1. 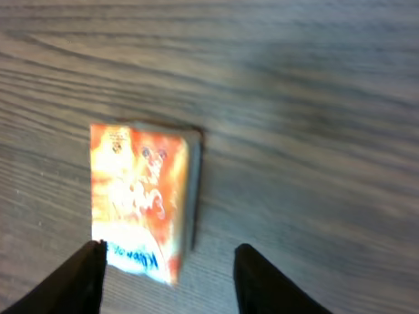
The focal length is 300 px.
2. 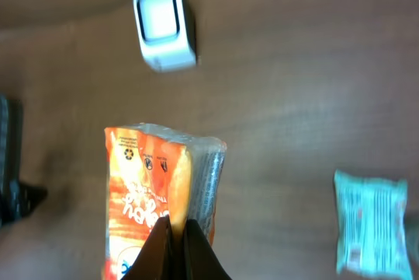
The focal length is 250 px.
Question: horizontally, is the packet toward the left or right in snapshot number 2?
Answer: right

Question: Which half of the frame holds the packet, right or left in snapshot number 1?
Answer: left

